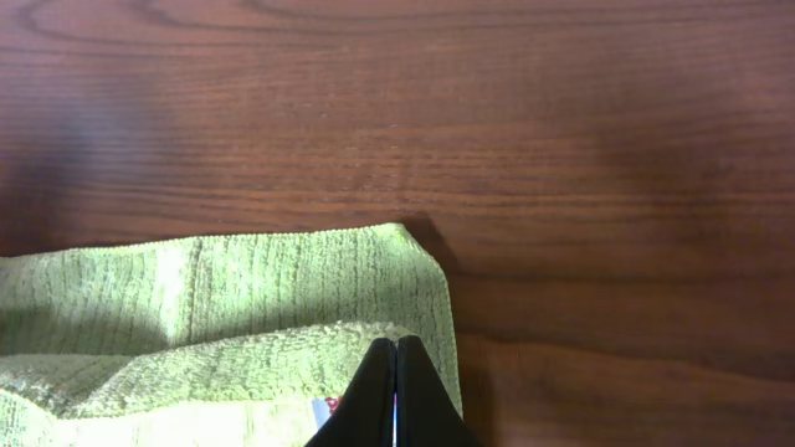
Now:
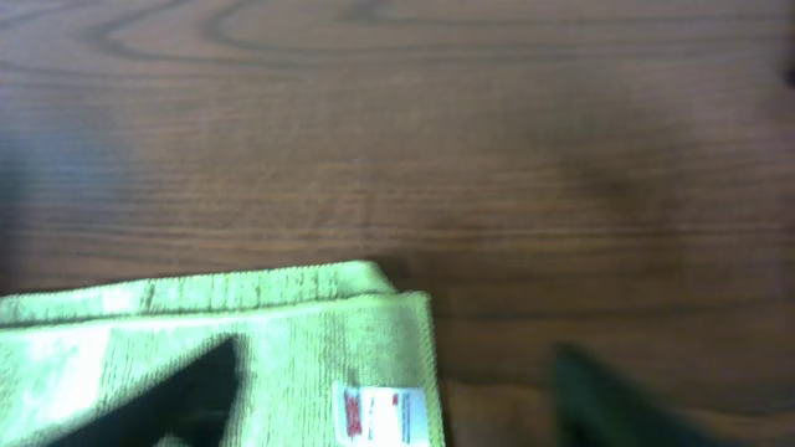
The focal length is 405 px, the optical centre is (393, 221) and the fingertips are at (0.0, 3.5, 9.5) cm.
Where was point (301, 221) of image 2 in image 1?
[339, 184]
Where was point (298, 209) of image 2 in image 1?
[337, 173]
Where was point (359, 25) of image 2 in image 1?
out of view
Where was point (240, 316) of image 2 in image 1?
[282, 271]
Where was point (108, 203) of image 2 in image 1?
[157, 165]
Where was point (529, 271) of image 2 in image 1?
[563, 236]
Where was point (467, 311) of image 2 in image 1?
[500, 272]
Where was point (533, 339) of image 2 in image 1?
[566, 301]
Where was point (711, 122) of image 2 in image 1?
[759, 89]
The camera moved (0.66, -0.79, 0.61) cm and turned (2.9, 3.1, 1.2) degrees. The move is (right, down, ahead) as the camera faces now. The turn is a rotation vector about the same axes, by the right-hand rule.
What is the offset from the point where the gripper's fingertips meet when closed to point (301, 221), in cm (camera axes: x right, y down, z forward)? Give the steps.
Same point in image 1: (339, 184)
Lens distortion: small
Without the rotation = (339, 184) rotated by (-2.9, -3.1, -1.2) degrees = (316, 206)
Shift in x = 316 − 301 = 15 px
Pixels from centre = 316 − 393 = -77 px
Depth = (focal length × move right − pixels from centre × move ahead) ÷ shift = (405 × 0.66 − (-77) × 0.61) ÷ 15 = (267.3 − (-46.97)) ÷ 15 = 314.27 ÷ 15 = 21.0 cm
Right of the camera = (x − centre x) × depth ÷ focal length = (301 − 393) × 21.0 ÷ 405 = -4.8 cm
Down from the camera = (y − centre y) × depth ÷ focal length = (221 − 221) × 21.0 ÷ 405 = 0.0 cm
Offset = (right, down, depth) − fingertips = (-4.8, 0.0, 21.0) − (0.0, 3.5, 9.5) = (-4.8, -3.5, 11.5) cm
If I closed now, would that point be between the fingertips? no
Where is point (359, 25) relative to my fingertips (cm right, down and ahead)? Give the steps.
Same point in image 1: out of view, so can't triangulate
Depth by eye ≈ 26.1 cm
Right of the camera ≈ -2.2 cm
Down from the camera ≈ -12.8 cm
Offset = (right, down, depth) − fingertips = (-2.2, -12.8, 26.1) − (0.0, 3.5, 9.5) = (-2.2, -16.3, 16.6) cm
If I closed now, would that point be between the fingertips? no
